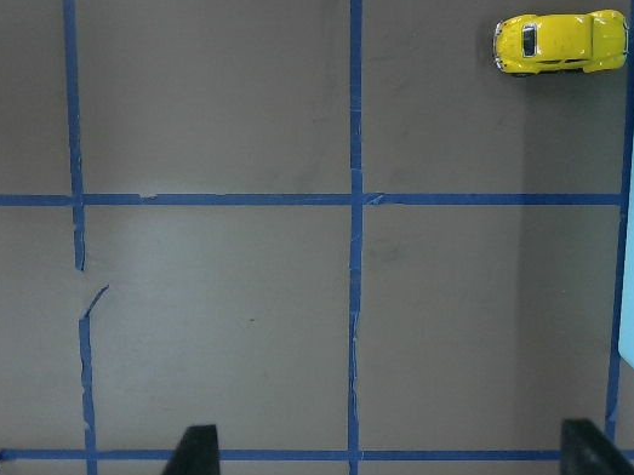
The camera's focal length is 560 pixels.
Looking at this picture, how long is the car? Use cm. Use a full sentence.
At full length, the car measures close to 10.8 cm.
Width of the car greater than 8 cm? Return a boolean.
false
Find the depth of the car. Use cm. Use a full sentence.
Relative to the camera, the car sits at a depth of 44.9 cm.
